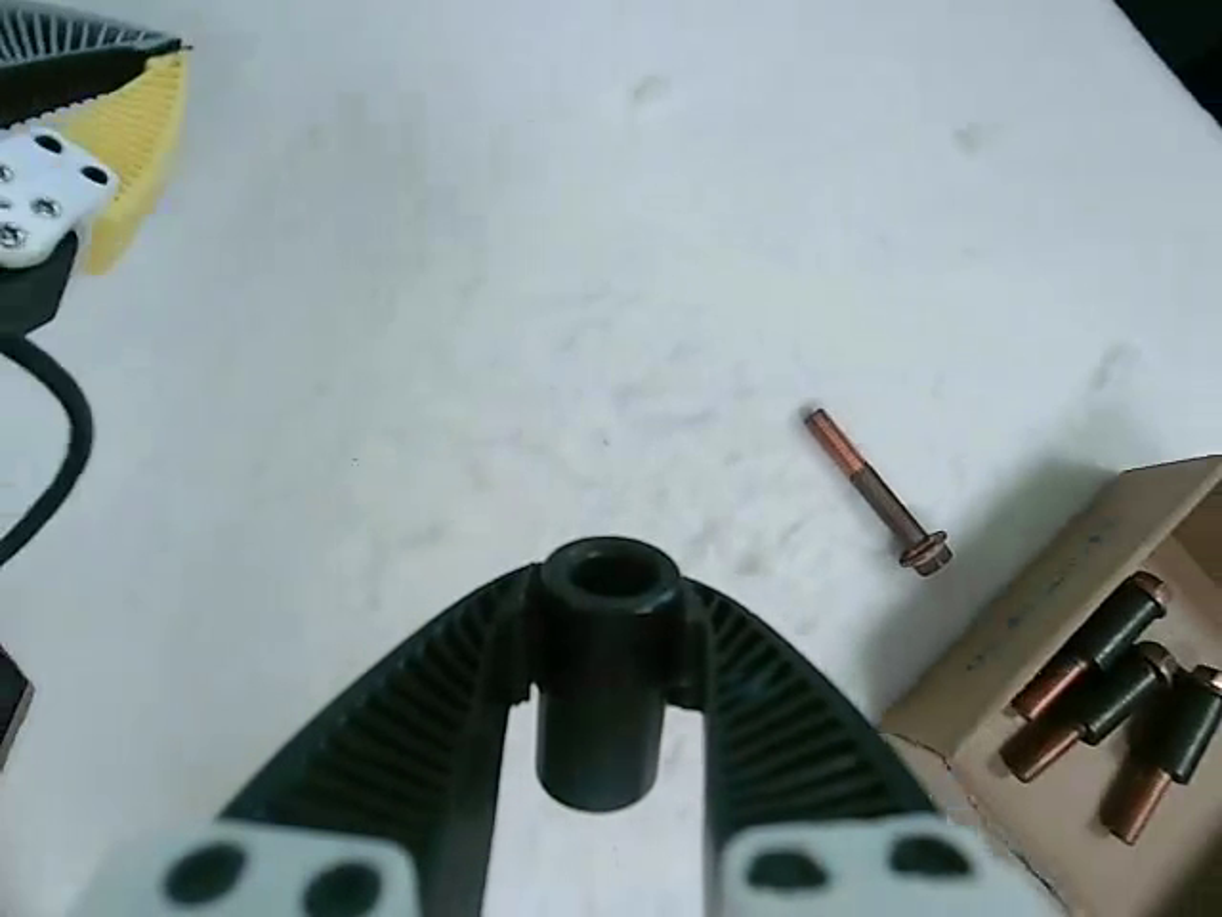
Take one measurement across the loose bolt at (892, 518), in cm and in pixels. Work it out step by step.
True size ≈ 6.4 cm
Endpoints: (816, 440), (940, 567)
Size in the image = √((940 − 816)² + (567 − 440)²) = 177 px
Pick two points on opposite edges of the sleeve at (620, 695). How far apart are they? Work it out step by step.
True size ≈ 4.2 cm
Endpoints: (620, 539), (620, 809)
Size in the image = 809 − 539 = 270 px
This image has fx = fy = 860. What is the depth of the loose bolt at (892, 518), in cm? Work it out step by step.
Distance from the camera = focal length × true size ÷ size in the image = 860 × 6.4 ÷ 177 = 31.1 cm
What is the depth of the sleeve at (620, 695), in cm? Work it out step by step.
Distance from the camera = focal length × true size ÷ size in the image = 860 × 4.2 ÷ 270 = 13.4 cm
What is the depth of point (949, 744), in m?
0.27
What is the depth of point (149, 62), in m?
0.23
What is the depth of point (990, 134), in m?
0.35
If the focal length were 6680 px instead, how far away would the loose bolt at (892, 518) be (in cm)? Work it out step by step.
Distance from the camera = focal length × true size ÷ size in the image = 6680 × 6.4 ÷ 177 = 241.5 cm
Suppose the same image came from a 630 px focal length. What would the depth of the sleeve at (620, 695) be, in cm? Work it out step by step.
Distance from the camera = focal length × true size ÷ size in the image = 630 × 4.2 ÷ 270 = 9.8 cm
